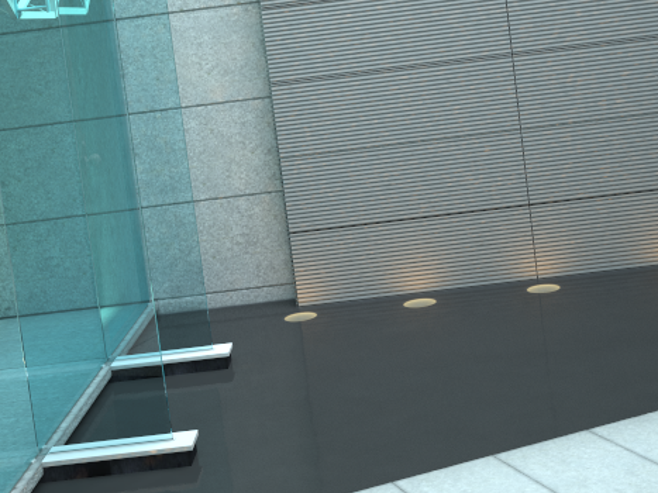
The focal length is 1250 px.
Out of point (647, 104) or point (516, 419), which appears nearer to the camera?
point (516, 419)

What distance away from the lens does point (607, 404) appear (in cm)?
356

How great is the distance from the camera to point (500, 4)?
4.97 meters

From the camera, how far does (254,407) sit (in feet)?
13.0

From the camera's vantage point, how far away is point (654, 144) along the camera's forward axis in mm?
5071

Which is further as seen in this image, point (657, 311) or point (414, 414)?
point (657, 311)

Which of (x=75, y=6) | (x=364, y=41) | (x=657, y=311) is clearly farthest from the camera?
(x=364, y=41)

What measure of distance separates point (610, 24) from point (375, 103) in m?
1.00

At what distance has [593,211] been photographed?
512cm

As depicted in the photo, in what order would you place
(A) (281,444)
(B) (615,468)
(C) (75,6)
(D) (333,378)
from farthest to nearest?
(D) (333,378) → (A) (281,444) → (C) (75,6) → (B) (615,468)

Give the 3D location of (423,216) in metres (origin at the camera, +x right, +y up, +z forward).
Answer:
(0.39, 0.13, 5.15)

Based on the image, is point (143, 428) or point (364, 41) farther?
point (364, 41)

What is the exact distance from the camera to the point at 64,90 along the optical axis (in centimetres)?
338

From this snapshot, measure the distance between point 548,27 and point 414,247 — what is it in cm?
105

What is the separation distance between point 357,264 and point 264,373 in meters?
1.01

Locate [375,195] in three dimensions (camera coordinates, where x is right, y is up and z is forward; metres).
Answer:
(0.19, 0.21, 5.14)

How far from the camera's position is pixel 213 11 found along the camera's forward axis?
5.19 m

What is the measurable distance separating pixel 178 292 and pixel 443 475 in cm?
166

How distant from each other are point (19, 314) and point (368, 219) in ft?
6.48

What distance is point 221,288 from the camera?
541 cm

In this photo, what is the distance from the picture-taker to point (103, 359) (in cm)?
351

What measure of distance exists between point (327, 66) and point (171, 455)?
2064 mm

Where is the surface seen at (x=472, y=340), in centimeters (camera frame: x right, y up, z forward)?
(50, -32, 439)
